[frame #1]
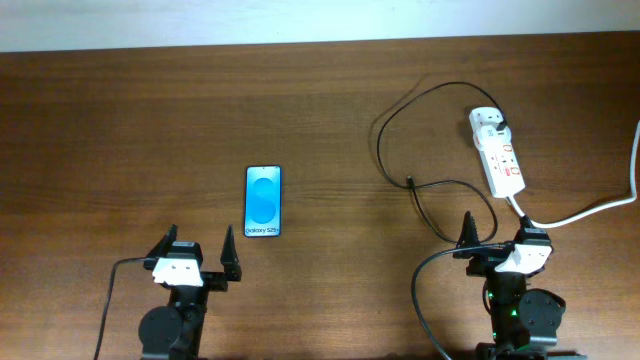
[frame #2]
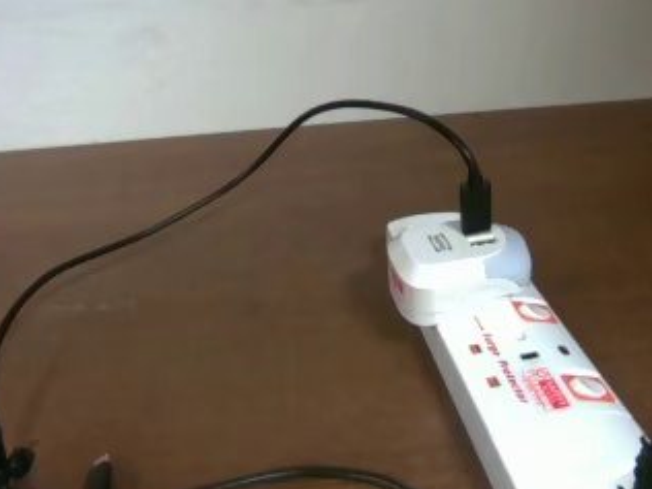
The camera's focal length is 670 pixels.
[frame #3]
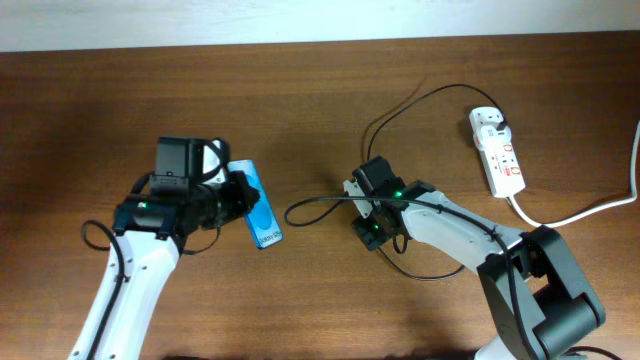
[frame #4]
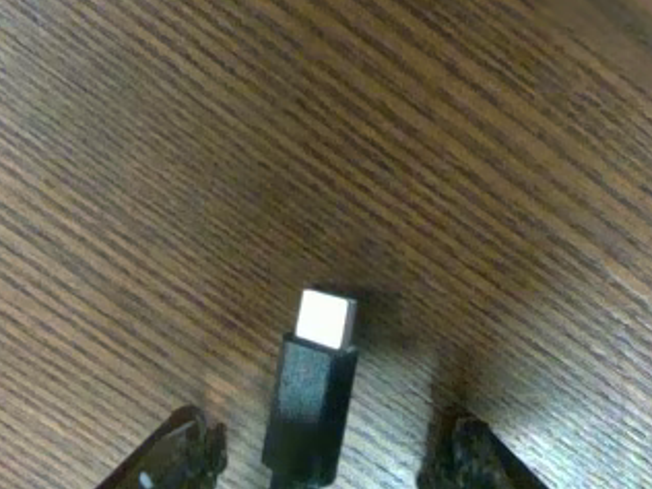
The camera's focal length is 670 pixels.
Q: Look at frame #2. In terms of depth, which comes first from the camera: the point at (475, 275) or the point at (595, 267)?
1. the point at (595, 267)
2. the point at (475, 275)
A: 2
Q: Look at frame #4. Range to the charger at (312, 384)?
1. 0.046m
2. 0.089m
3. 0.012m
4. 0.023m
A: 2
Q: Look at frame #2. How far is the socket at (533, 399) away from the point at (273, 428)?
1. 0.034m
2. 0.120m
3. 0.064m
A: 2
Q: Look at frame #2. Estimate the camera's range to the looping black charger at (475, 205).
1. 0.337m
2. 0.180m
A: 1
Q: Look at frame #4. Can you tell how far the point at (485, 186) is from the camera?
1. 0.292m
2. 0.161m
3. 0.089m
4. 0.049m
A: 3
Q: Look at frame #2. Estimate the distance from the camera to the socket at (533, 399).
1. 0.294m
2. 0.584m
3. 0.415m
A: 1
